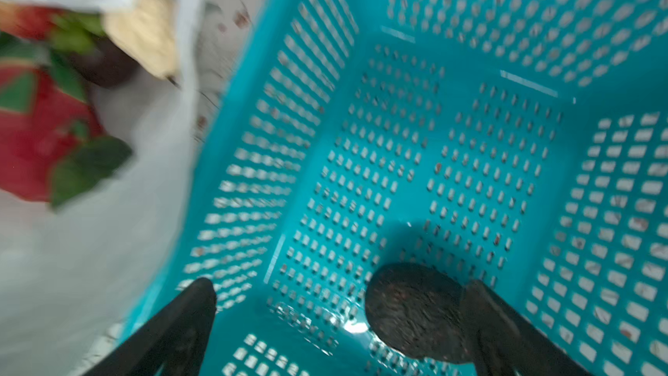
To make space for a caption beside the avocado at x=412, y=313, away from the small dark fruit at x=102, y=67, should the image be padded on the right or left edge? right
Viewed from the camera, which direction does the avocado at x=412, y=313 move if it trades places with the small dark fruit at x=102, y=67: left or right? left
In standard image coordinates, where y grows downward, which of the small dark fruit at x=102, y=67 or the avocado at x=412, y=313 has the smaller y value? the small dark fruit
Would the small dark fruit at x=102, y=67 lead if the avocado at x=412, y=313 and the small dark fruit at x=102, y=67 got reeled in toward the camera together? no
